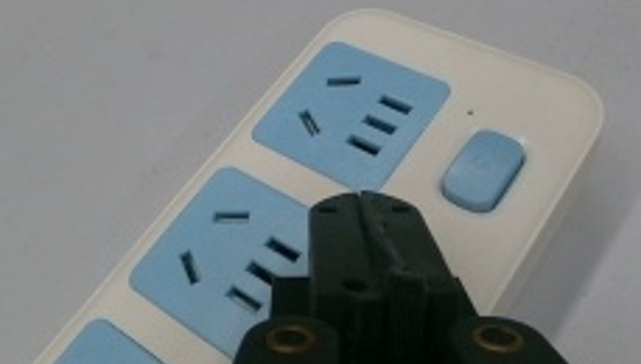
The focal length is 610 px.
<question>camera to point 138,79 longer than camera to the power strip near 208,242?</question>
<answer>Yes</answer>
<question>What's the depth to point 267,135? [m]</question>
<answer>0.140 m</answer>
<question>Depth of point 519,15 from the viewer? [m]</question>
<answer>0.181 m</answer>
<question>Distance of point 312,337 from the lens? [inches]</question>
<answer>2.8 in</answer>
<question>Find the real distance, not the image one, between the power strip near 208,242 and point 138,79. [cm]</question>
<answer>9.3 cm</answer>
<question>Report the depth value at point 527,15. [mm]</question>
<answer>180 mm</answer>
